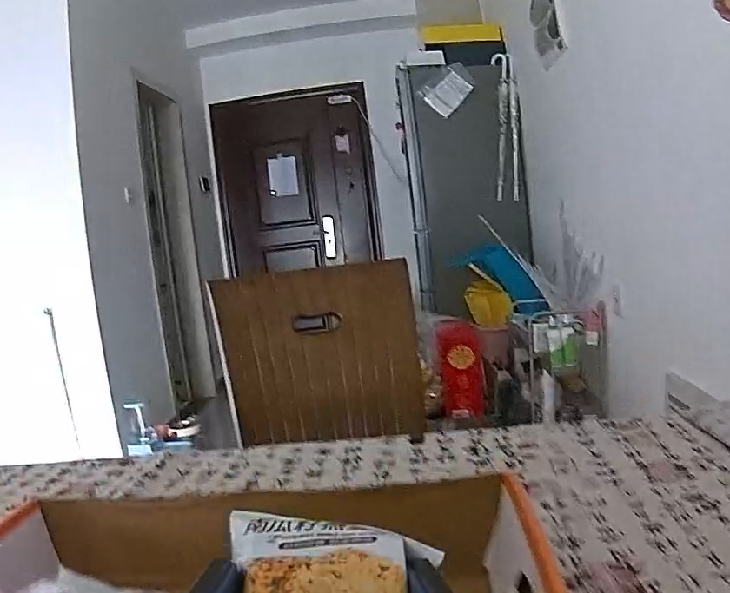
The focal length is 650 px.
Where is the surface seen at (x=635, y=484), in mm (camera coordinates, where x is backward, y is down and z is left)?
(-499, 149, -232)

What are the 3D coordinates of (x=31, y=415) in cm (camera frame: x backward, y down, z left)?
(-274.8, 51.5, 158.0)

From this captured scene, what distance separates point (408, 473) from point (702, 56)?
108.2 centimetres

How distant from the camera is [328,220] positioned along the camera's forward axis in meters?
4.842

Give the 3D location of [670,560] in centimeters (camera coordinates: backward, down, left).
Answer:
(-36.6, 16.3, -20.5)

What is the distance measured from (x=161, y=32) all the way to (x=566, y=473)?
419.2 cm

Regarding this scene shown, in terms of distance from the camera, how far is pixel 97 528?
393mm

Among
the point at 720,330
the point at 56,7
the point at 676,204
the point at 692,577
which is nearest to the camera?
the point at 692,577

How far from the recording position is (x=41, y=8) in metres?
2.569

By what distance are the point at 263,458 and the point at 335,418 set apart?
0.572m

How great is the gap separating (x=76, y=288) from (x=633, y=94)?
7.655 ft

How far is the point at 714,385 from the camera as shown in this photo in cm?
122.9

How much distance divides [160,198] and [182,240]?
0.338 m

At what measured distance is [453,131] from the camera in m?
3.033

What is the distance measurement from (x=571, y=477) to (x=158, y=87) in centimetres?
386.0

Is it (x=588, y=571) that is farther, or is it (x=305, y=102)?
(x=305, y=102)

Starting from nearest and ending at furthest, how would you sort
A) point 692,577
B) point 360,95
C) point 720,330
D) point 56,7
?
point 692,577, point 720,330, point 56,7, point 360,95

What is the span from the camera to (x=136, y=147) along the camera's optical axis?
3.407 metres

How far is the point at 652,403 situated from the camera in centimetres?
160.6

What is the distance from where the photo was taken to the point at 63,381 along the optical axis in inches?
107.46

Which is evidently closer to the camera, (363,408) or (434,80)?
(363,408)

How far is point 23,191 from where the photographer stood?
265.2 cm

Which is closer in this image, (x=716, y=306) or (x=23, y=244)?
(x=716, y=306)
